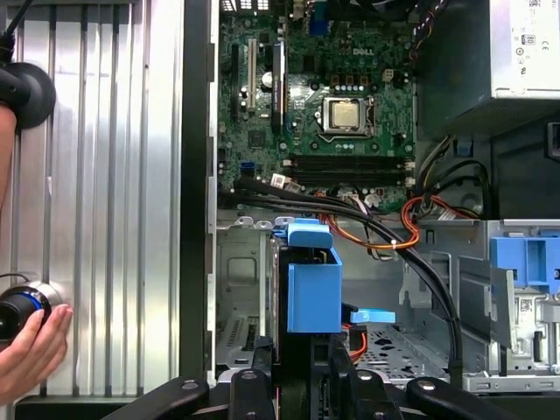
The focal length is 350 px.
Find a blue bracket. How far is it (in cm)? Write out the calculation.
Position in the image: (534, 257)
Endpoints: (525, 237), (525, 287)
Apparent span = 287 - 237 = 50 px
True span ~ 4.0 cm
Depth = focal length * true span / apparent span = 350 * 4.0 / 50 = 28.0 cm
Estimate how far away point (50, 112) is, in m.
0.432
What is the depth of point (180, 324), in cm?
26.1
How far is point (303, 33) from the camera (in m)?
0.431
